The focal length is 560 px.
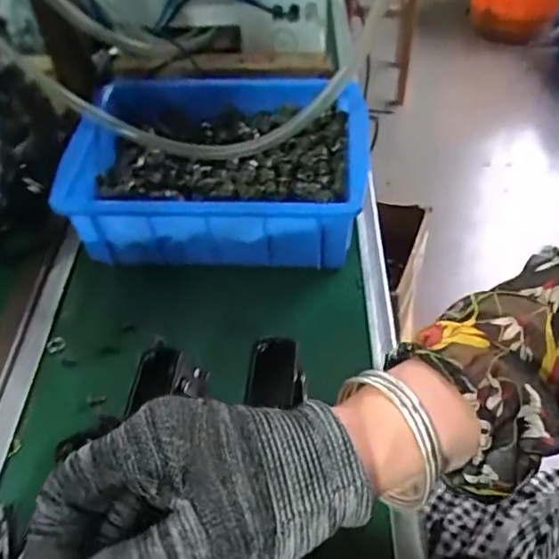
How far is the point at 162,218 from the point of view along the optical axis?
43.2cm

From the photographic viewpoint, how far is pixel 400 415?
0.771 feet

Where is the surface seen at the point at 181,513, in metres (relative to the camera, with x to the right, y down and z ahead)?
(-0.036, 0.084, 0.201)

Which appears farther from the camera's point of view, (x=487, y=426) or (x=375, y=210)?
(x=375, y=210)

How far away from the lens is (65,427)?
38.5 cm

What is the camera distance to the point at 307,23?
61.4cm

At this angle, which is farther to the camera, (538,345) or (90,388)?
(90,388)

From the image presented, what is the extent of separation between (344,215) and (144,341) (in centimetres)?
17.6

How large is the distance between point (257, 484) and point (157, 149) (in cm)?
37.9

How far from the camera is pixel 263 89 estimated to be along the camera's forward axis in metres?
0.564

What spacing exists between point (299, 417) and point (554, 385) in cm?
14.0

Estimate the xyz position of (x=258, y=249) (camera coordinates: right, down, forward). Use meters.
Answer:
(-0.017, -0.025, 0.461)

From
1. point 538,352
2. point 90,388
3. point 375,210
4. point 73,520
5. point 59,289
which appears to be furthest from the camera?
point 375,210

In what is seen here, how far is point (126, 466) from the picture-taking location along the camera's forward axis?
0.200 m

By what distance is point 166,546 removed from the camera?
0.634ft

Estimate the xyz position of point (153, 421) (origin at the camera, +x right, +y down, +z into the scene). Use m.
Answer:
(-0.047, 0.052, 0.206)

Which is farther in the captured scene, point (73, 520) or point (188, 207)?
point (188, 207)

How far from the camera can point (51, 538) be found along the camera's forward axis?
0.198 metres

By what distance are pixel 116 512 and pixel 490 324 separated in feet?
0.647

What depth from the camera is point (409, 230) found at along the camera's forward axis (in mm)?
1036

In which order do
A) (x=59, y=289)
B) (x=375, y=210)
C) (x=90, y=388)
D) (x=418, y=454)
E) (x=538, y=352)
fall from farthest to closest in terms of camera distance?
1. (x=375, y=210)
2. (x=59, y=289)
3. (x=90, y=388)
4. (x=538, y=352)
5. (x=418, y=454)

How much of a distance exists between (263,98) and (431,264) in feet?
2.569
